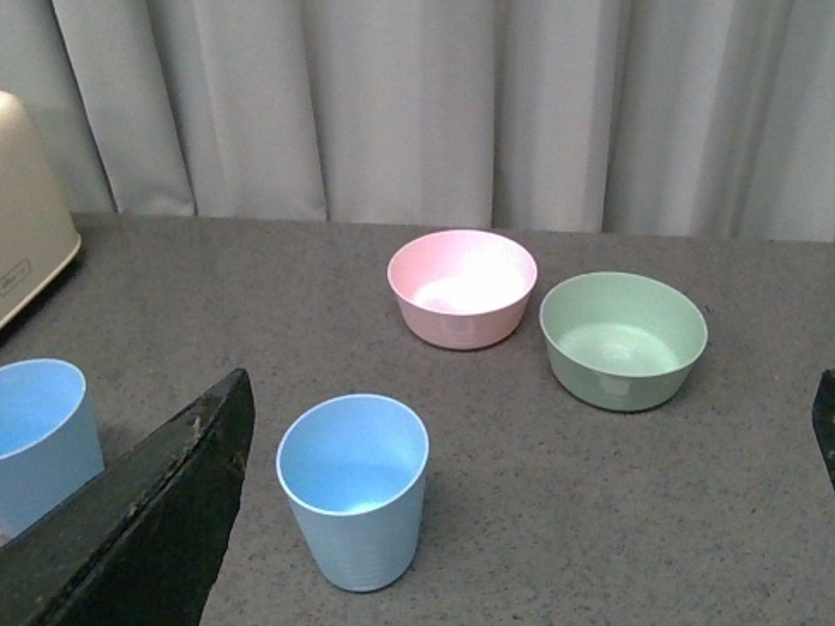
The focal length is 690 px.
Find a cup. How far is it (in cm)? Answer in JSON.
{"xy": [354, 453], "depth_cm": 39.2}
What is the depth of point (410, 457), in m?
0.375
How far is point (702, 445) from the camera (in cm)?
45.3
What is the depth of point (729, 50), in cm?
60.2
